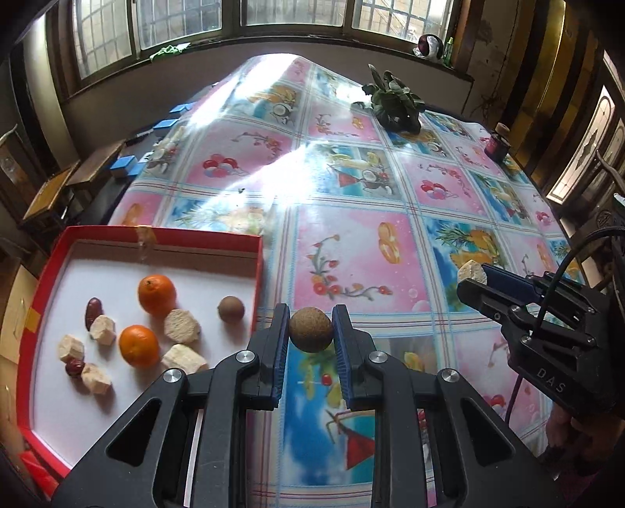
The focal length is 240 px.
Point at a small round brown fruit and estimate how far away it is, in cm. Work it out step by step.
Position in the image: (311, 329)
Endpoints: (311, 306), (311, 353)
Size in pixels = 353 − 306 = 47 px
Actual size ≈ 2.3 cm
Distance = focal length × actual size / size in pixels = 240 × 2.3 / 47 = 11.7 cm
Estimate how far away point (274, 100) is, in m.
0.354
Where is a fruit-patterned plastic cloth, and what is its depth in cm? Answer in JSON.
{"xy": [352, 250], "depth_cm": 23.5}
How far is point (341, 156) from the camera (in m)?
0.328
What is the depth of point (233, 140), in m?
0.303
